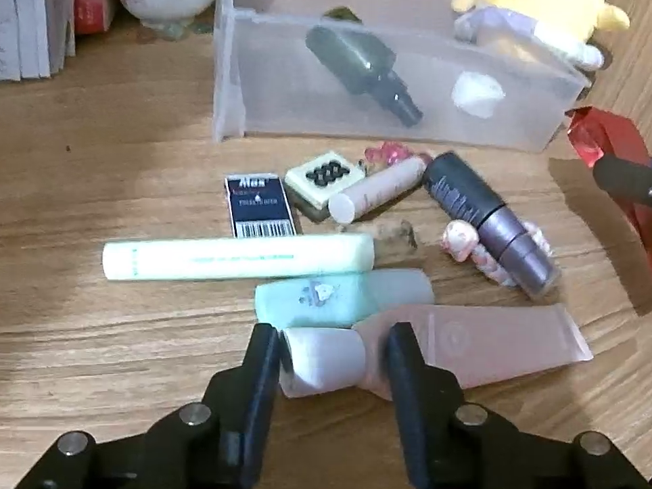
The horizontal direction the purple-black bottle located at (491, 220) must move in the image to reach the mint bottle located at (342, 299) is left.
In the frame, the mint bottle located at (342, 299) relative to the pale green tube located at (241, 258) is on the right.
In this photo, the way the pale green tube located at (241, 258) must go, left or right, to reach the pink tube located at (444, 346) is right.
